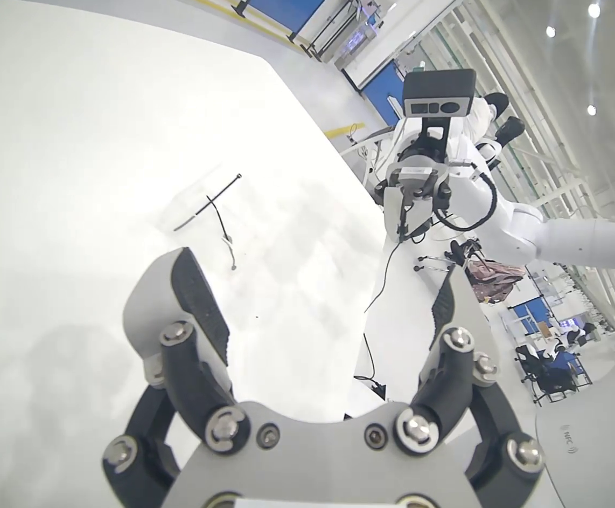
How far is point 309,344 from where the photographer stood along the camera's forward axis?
30.8 cm

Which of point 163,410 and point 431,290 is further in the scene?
point 431,290

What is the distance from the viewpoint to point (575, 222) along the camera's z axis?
1.258ft

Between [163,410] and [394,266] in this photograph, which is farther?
[394,266]

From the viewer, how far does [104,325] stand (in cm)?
17.7

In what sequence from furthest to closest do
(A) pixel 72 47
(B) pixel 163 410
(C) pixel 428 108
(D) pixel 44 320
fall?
(A) pixel 72 47 → (C) pixel 428 108 → (D) pixel 44 320 → (B) pixel 163 410

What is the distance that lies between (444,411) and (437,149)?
1.099ft

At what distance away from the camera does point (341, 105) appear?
12.935 feet

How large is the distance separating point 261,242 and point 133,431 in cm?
27.7

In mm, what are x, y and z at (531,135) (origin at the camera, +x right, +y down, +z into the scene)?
(3925, -2100, 4146)

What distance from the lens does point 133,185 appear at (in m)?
0.25

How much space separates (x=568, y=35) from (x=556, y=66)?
539mm

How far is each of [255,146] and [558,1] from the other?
4.95 metres

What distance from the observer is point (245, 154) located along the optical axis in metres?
0.41

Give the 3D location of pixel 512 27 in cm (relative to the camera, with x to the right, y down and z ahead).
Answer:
(316.2, -351.9, 349.7)

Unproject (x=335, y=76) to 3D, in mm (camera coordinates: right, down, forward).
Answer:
(460, -3007, 4276)

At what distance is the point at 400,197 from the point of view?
0.839ft

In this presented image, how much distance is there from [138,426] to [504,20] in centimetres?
593.7

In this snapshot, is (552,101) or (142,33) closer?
(142,33)

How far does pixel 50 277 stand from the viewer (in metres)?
0.17

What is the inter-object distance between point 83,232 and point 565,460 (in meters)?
0.56

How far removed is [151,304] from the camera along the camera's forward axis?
8.3cm

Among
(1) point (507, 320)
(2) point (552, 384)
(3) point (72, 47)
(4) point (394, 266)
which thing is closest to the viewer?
(3) point (72, 47)
